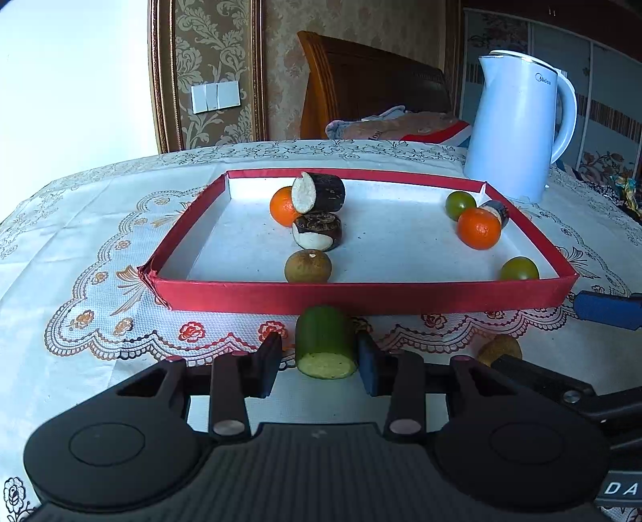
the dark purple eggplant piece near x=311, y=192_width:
3cm
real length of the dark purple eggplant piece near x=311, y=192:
4cm
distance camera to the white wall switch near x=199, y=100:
76cm
